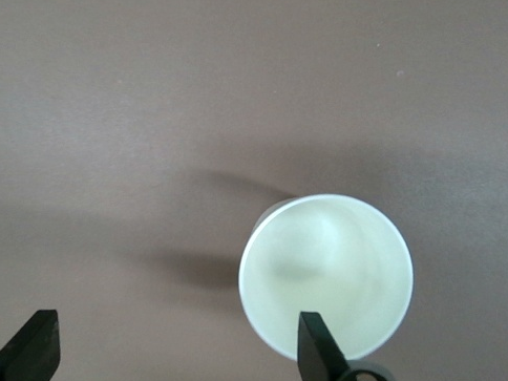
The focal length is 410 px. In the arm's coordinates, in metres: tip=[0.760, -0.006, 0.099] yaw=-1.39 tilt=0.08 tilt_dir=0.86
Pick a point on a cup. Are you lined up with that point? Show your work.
Cup: pixel (327, 254)
Going straight down, the gripper lands at: (196, 270)
Gap right in the picture ≈ 0.083 m
Gap up in the picture ≈ 0.012 m
Picture right, in the arm's axes = (cos(yaw), sin(yaw)) = (cos(-1.39), sin(-1.39)) = (0.180, -0.984)
Picture up, in the arm's axes = (-sin(yaw), cos(yaw)) = (0.984, 0.180)
Move = gap right × picture right + gap up × picture up = 0.083 × (0.180, -0.984) + 0.012 × (0.984, 0.180) = (0.027, -0.080) m
New position = tip + move = (0.760, -0.006) + (0.027, -0.080) = (0.787, -0.086) m
Length of the move = √(0.027² + (-0.080)²) = 0.084 m
Lined up (within 0.02 m)? 0.084 ≥ 0.02, so no
